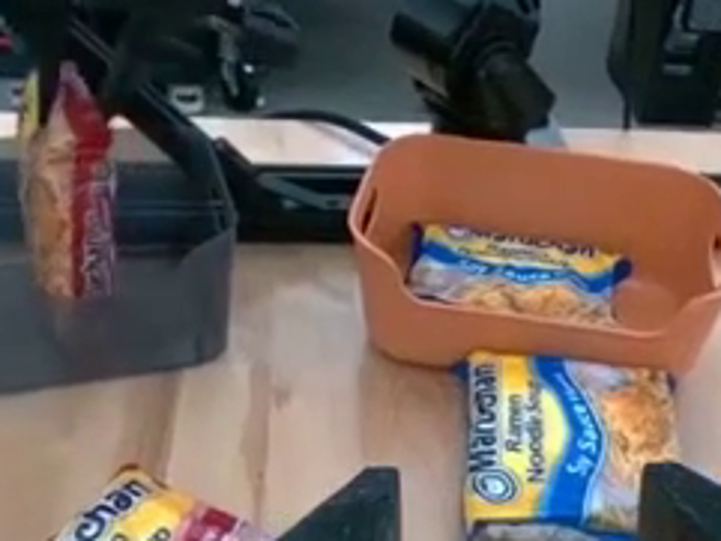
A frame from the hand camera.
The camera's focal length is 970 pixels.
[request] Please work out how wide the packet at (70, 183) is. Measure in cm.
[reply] My estimate is 4.2 centimetres.
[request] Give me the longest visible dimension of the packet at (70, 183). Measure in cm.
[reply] It's about 11.2 centimetres long.
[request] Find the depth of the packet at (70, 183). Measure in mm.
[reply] It's 459 millimetres away.
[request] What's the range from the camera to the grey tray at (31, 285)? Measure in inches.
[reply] 18.2 inches, roughly.
